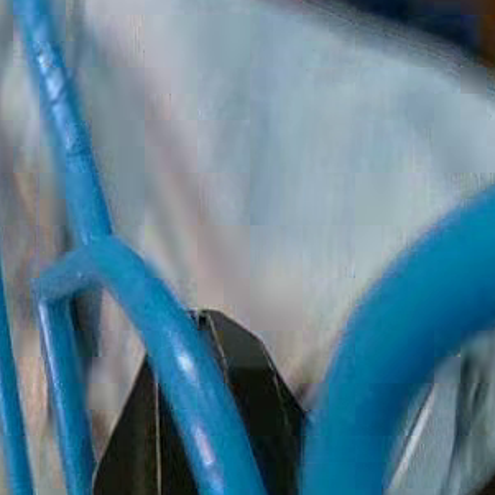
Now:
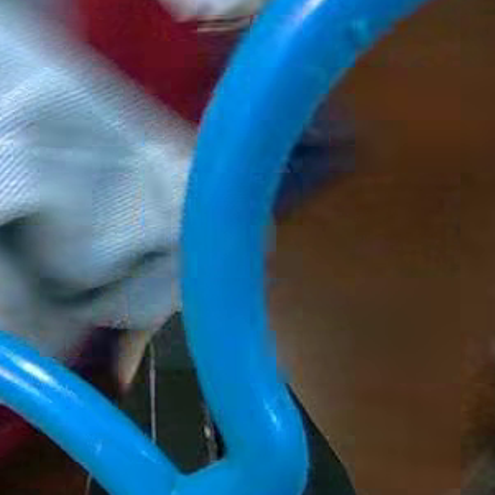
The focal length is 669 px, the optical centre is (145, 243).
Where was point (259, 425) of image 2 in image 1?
moved
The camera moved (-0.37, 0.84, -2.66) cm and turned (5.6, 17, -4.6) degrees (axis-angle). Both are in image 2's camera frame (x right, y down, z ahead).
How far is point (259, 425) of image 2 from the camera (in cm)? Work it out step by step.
Match in image 1: it moved, so can't triangulate
Estimated depth ≈ 5.7 cm
